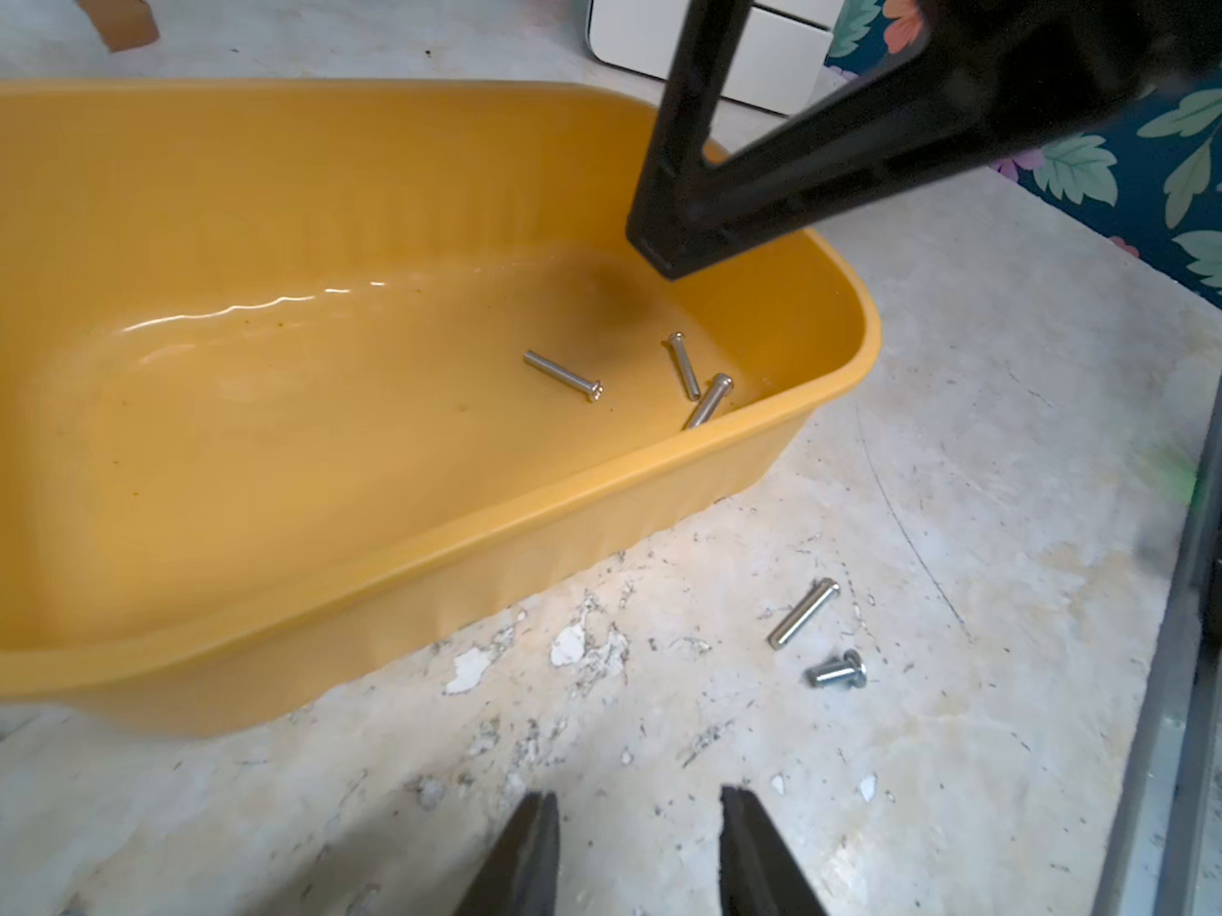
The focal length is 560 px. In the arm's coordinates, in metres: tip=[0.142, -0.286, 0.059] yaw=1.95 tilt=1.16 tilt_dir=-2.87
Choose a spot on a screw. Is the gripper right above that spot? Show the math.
Screw: at (537, 361)
Where the gripper would land: (600, 862)
Error right in the image: about -0.035 m
Error up in the image: about 0.152 m
Image right, in the arm's axes = (cos(yaw), sin(yaw)) = (cos(1.95), sin(1.95)) = (-0.370, 0.929)
Image up, in the arm's axes = (-sin(yaw), cos(yaw)) = (-0.929, -0.370)
Move = error right * image right + error up * image up = -0.035 * (-0.370, 0.929) + 0.152 * (-0.929, -0.370) = (-0.128, -0.089) m
Target = tip + move = (0.142, -0.286) + (-0.128, -0.089) = (0.014, -0.375) m
Distance to move = sqrt((-0.128)^2 + (-0.089)^2) = 0.156 m
Lined up (within 0.02 m)? 0.156 >= 0.02, so no
